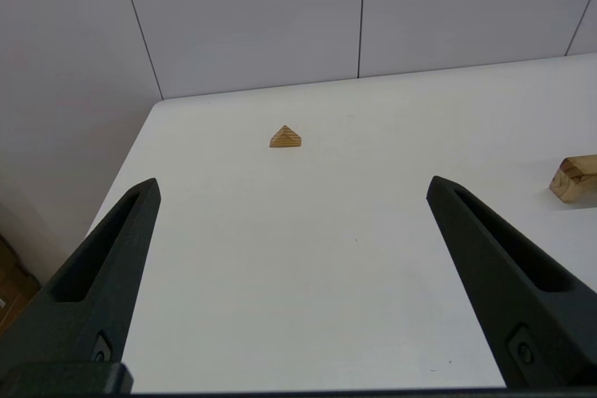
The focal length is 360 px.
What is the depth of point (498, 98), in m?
0.592
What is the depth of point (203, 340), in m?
0.319
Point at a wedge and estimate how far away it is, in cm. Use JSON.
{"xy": [286, 137], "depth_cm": 54.4}
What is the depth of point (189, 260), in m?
0.392
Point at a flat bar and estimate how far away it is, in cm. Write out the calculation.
Position in the image: (593, 163)
Edge pixels: (584, 155), (587, 193)
Size in pixels = sqrt((587 - 584)^2 + (193 - 155)^2) = 38 px
Physical size ≈ 4.1 cm
Distance = focal length * physical size / size in pixels = 360 * 4.1 / 38 = 38.8 cm
